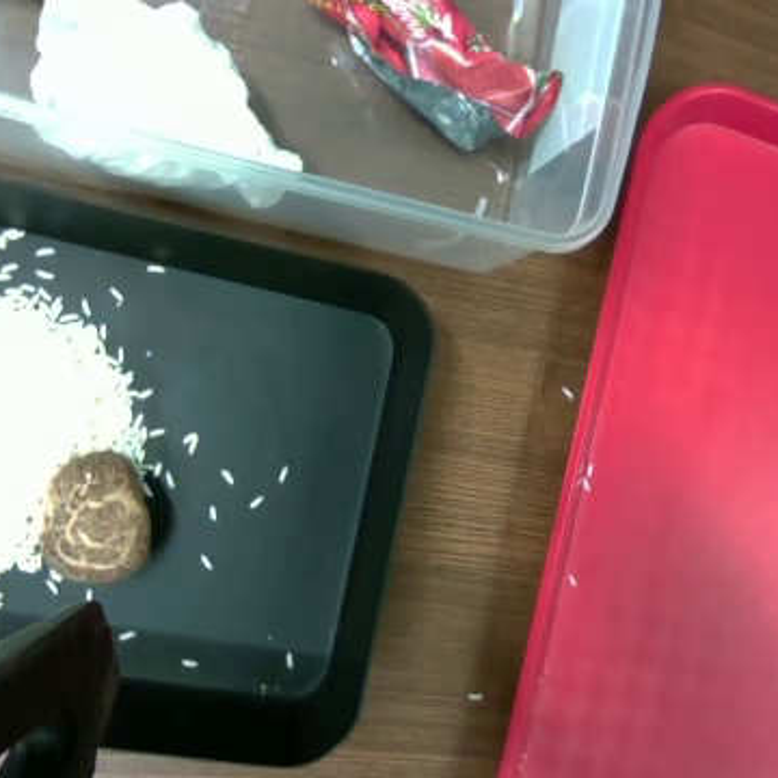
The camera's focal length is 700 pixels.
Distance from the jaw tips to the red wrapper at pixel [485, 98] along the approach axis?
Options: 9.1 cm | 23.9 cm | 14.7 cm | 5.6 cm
23.9 cm

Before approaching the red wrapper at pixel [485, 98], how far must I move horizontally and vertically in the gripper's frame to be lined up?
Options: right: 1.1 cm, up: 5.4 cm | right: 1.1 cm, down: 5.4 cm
right: 1.1 cm, up: 5.4 cm

